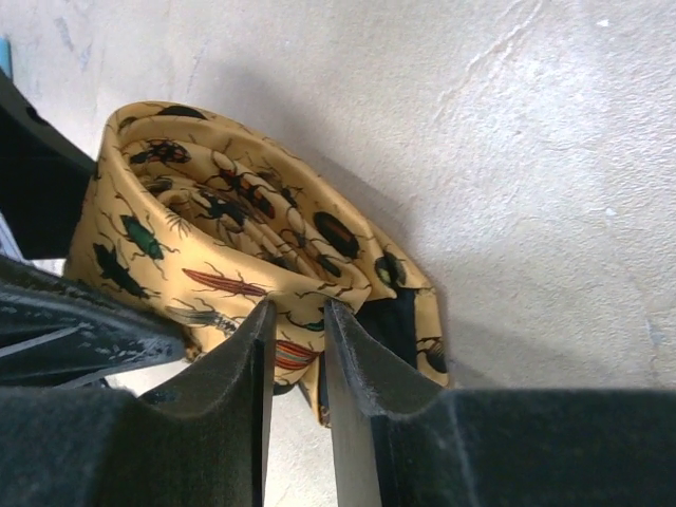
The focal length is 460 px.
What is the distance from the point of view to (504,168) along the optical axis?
0.122 m

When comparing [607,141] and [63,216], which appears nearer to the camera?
[607,141]

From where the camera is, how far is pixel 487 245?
0.128 m

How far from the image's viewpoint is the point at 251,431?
89 millimetres

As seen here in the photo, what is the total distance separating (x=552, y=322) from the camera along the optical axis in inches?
4.71

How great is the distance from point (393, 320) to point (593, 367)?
0.053m

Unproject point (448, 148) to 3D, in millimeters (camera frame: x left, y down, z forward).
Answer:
(-31, -29, 131)

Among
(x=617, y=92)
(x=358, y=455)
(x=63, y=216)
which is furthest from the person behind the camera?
(x=63, y=216)

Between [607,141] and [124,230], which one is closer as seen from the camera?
[607,141]

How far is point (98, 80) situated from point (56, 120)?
10.2 centimetres

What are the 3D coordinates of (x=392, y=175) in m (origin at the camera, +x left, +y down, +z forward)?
(-0.017, -0.024, 0.145)

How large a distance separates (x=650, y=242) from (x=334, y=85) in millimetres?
102

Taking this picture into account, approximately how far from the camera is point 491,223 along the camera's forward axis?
0.415 feet

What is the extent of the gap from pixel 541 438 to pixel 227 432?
43 millimetres

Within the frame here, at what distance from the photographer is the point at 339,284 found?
0.478ft

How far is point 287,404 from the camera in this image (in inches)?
7.98

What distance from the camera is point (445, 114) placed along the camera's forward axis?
13.0 cm

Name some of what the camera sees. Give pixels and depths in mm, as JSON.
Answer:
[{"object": "roll", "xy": [207, 211], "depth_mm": 149}]
